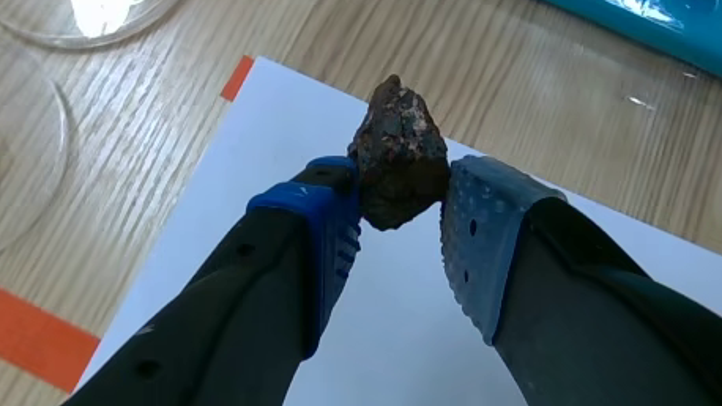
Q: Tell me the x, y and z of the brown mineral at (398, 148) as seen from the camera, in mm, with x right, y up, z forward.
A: 11, 10, 143
